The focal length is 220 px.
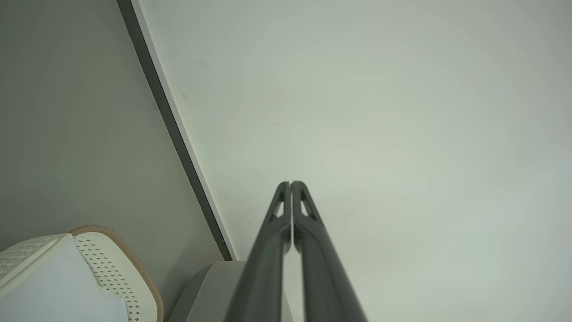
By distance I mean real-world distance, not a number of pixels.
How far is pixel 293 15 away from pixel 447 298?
1395 mm

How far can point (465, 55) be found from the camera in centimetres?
55.5

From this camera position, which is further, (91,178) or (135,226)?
(135,226)

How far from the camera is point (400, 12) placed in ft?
1.733

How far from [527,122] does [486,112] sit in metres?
0.138

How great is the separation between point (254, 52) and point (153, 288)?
622mm

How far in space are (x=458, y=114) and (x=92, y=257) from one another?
3.162 feet

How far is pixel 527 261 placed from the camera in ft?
2.896

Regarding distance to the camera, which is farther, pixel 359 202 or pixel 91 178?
pixel 359 202

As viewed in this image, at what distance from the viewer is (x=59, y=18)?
16.48 inches

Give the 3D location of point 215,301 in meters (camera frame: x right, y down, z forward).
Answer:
(-0.206, 0.377, 0.621)

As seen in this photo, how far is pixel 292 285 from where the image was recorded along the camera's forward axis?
103.9 cm

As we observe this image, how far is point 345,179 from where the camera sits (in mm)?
774

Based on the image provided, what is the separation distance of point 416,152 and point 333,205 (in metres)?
0.337

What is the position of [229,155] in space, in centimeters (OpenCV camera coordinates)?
(-20.0, -5.5, 76.8)

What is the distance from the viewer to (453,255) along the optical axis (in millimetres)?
902

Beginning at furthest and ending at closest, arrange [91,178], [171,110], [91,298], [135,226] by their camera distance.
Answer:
[171,110] → [135,226] → [91,178] → [91,298]

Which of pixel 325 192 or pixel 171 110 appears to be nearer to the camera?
pixel 171 110

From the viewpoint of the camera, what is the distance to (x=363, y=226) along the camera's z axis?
87.1 cm

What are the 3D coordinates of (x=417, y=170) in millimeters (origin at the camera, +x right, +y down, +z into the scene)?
(441, -3, 730)

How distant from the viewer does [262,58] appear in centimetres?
60.7

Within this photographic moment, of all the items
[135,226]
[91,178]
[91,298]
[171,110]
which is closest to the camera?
[91,298]

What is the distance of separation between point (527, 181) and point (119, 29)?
135.9 cm
